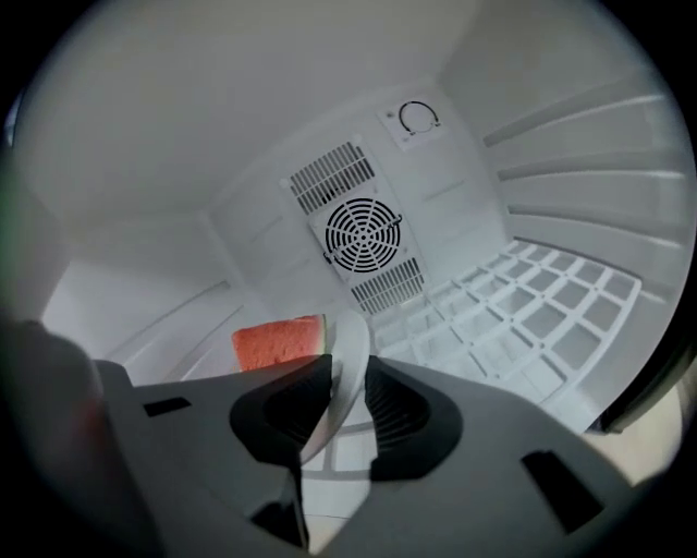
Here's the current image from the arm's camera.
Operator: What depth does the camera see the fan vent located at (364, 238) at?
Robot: 17.1 cm.
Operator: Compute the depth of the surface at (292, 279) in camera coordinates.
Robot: 20.3 cm.
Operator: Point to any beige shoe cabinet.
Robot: Not in the image.
